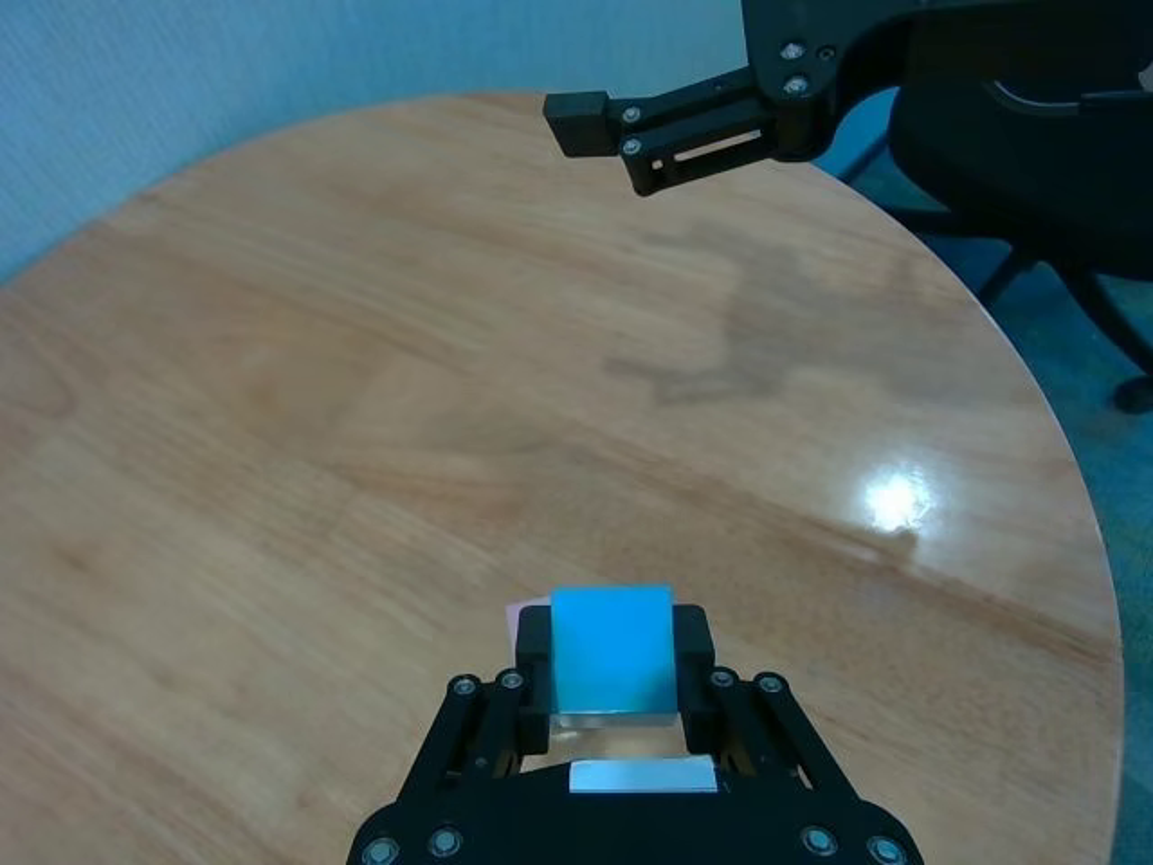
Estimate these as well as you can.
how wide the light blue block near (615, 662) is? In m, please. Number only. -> 0.027
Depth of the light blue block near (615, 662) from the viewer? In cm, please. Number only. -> 16.2
